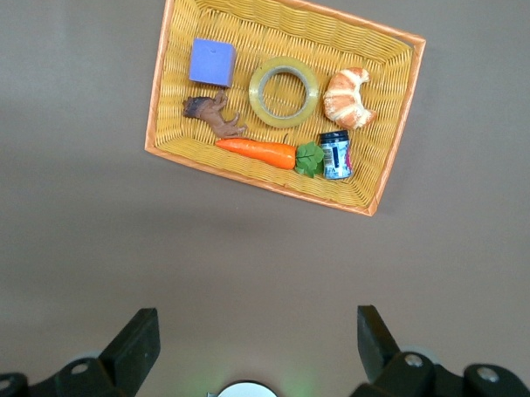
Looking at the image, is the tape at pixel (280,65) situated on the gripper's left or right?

That's right.

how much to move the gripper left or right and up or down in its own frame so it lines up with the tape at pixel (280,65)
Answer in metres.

You'd move 0.013 m right and 0.211 m up.

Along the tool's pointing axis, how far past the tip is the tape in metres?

Approx. 0.396 m.

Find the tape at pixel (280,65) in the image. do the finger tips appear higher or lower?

In the image, the finger tips appear lower than the tape at pixel (280,65).

